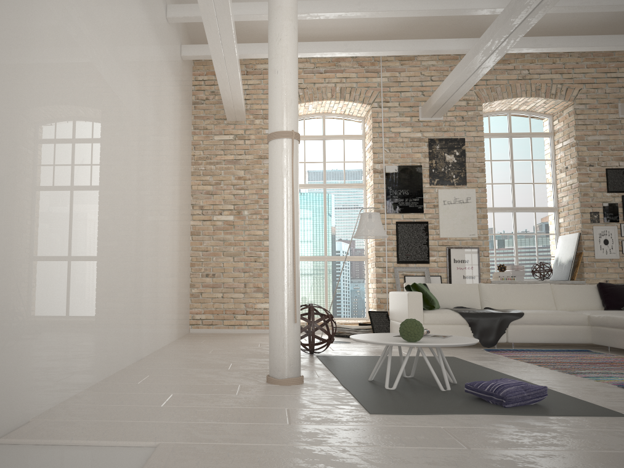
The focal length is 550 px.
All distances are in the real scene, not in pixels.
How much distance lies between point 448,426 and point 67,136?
278 cm

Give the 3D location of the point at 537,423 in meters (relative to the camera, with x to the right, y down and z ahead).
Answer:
(1.17, 1.00, 3.09)

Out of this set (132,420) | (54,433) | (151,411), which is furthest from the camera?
(151,411)

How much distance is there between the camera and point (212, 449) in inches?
93.2

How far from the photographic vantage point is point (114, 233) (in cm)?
440

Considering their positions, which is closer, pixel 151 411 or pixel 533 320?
pixel 151 411

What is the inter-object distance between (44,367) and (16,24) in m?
1.86

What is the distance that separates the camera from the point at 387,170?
917cm

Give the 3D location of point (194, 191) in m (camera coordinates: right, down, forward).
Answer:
(-1.94, -0.71, 8.91)

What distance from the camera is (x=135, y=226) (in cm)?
510

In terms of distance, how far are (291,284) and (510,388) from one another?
158 centimetres

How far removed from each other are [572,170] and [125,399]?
8463mm

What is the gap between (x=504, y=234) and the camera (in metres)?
9.94

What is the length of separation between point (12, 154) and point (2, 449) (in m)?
1.39

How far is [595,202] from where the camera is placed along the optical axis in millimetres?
9396

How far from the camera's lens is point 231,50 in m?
6.38

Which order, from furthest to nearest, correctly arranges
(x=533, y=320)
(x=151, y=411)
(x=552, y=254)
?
1. (x=552, y=254)
2. (x=533, y=320)
3. (x=151, y=411)

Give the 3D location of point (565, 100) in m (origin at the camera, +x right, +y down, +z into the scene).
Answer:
(4.05, -2.16, 9.53)

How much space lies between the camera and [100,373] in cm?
399

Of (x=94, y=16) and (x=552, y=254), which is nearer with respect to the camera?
(x=94, y=16)

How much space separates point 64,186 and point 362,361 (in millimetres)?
3301

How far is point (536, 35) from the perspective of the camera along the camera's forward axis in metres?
9.40

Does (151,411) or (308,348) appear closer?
(151,411)
